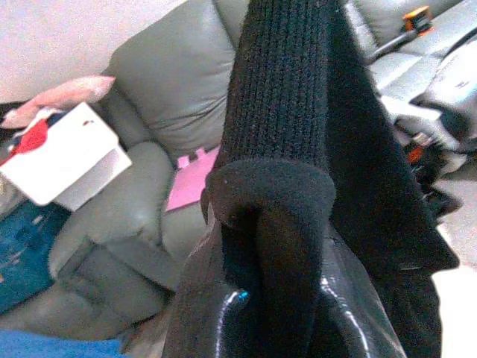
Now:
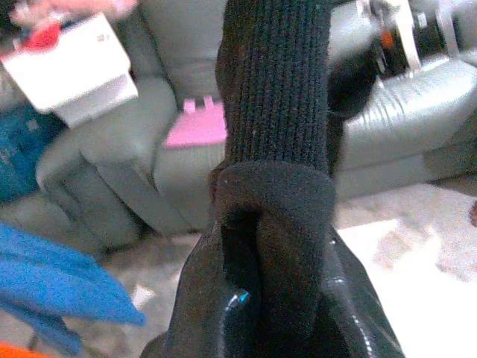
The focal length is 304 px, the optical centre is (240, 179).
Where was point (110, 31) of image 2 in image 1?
[93, 115]
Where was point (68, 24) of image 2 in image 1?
[52, 116]
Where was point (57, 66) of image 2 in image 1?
[50, 158]
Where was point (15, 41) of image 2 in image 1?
[9, 145]
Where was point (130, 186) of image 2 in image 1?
[143, 256]
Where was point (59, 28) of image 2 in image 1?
[46, 125]
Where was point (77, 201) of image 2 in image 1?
[94, 284]
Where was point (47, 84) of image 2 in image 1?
[44, 178]
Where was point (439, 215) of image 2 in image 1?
[459, 208]
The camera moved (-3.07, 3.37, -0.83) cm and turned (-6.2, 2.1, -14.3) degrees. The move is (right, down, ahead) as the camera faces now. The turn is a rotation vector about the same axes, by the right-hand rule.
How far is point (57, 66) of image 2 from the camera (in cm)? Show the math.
Same point in image 1: (50, 158)
Lens distortion: small
Without the rotation = (50, 158) rotated by (6.2, -2.1, 14.3) degrees = (46, 74)
Disparity in x = 46 - 57 = -11 px
Pixels from centre = 46 - 240 = -194 px
Depth = (focal length * move right - pixels from centre * move ahead) / disparity = (304 * (-3.07) - (-194) * (-0.83)) / (-11) = (-933.28 - 161.02) / (-11) = -1094.3 / (-11) = 99.5 cm
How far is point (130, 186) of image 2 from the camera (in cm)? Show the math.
Same point in image 1: (143, 256)
Lens distortion: small
Without the rotation = (143, 256) rotated by (6.2, -2.1, 14.3) degrees = (120, 196)
Disparity in x = 120 - 130 = -10 px
Pixels from centre = 120 - 240 = -120 px
Depth = (focal length * move right - pixels from centre * move ahead) / disparity = (304 * (-3.07) - (-120) * (-0.83)) / (-10) = (-933.28 - 99.6) / (-10) = -1032.88 / (-10) = 103.3 cm
